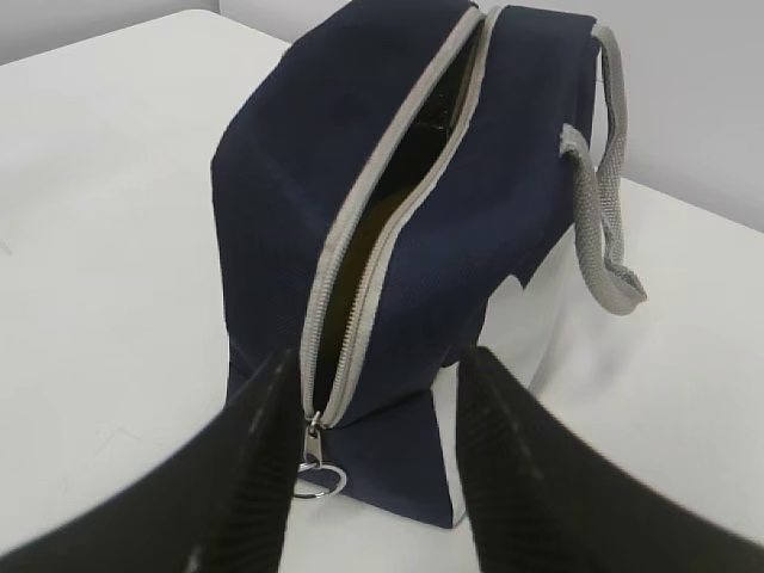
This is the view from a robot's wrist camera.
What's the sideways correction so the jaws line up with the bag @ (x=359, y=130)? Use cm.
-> 0.5 centimetres left
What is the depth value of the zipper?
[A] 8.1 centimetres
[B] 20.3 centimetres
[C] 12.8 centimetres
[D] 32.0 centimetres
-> B
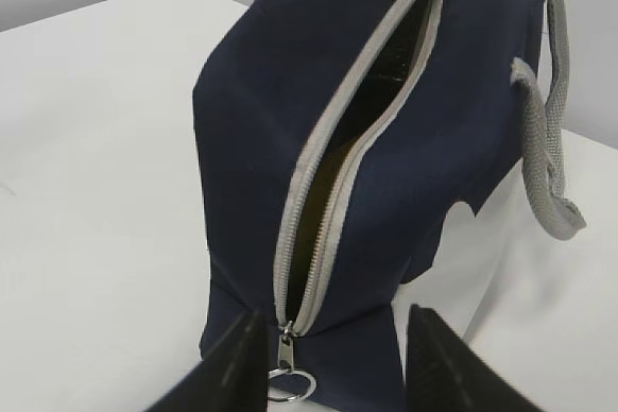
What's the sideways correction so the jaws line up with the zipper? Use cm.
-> 1.5 centimetres left
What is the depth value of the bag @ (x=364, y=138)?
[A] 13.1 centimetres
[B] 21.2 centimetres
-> B
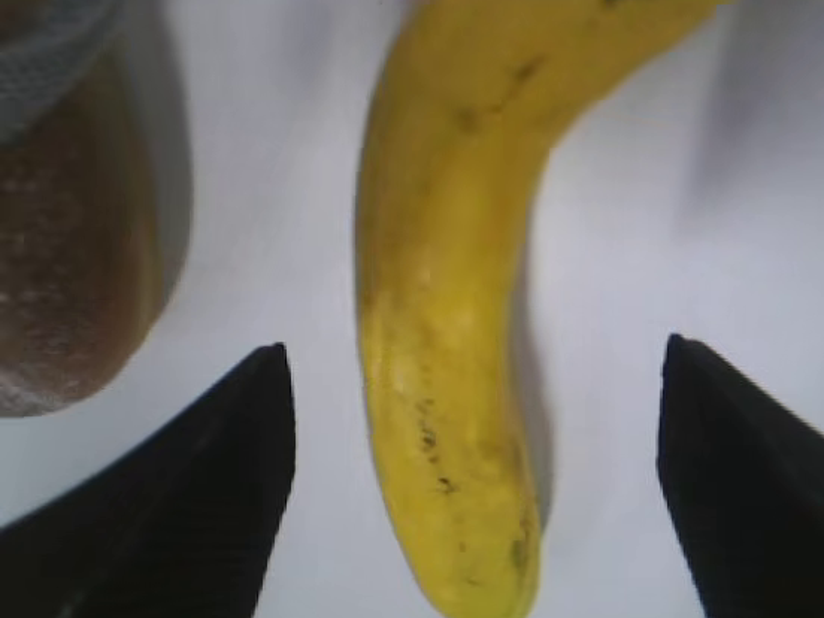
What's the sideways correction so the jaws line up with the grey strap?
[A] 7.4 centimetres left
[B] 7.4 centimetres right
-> A
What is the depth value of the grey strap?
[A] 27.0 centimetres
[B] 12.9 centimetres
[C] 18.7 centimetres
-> B
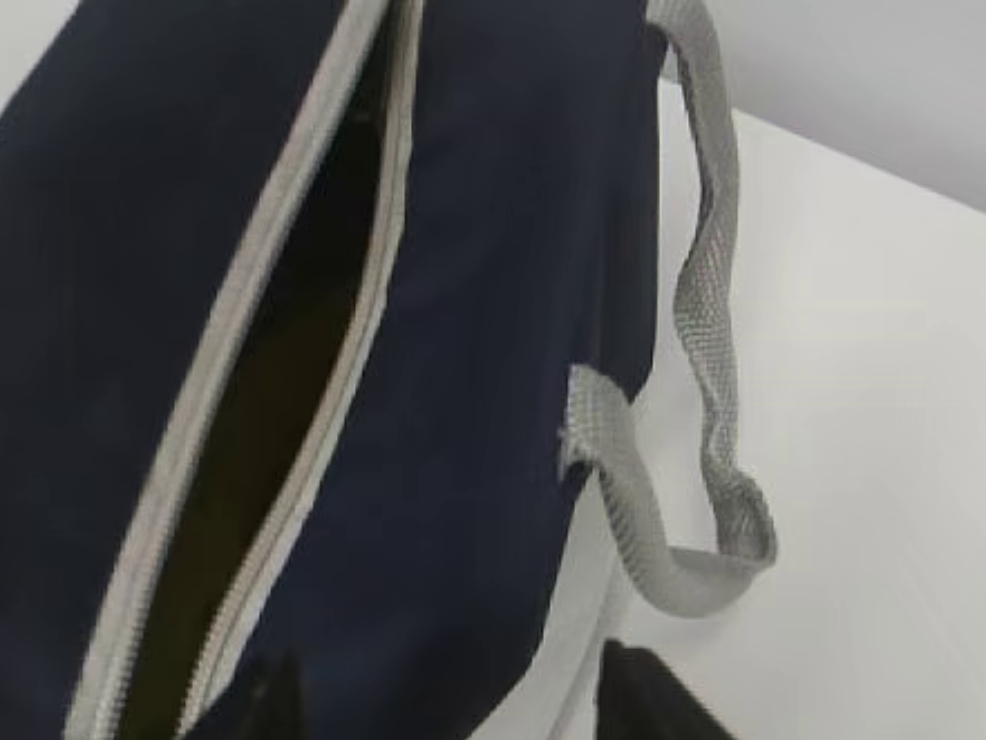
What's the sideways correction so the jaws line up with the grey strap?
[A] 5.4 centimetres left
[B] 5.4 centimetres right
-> B
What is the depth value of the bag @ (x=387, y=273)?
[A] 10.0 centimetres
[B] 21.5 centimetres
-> B
